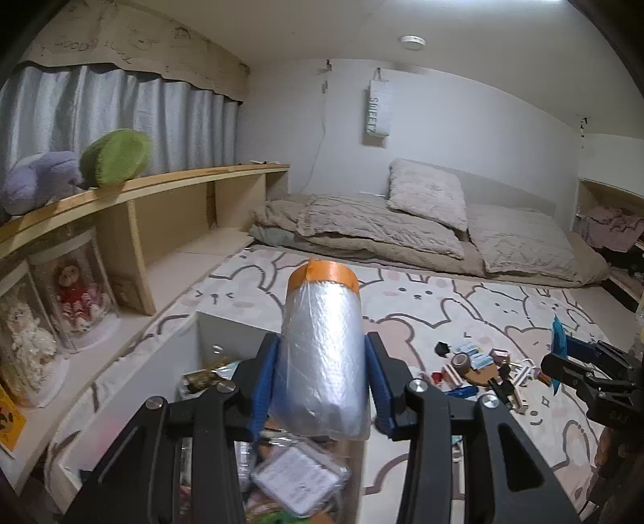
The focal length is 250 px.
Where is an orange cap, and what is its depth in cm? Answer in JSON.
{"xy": [316, 270], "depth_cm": 12.4}
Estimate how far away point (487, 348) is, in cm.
48.0
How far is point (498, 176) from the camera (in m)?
1.05
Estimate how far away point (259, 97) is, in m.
1.10
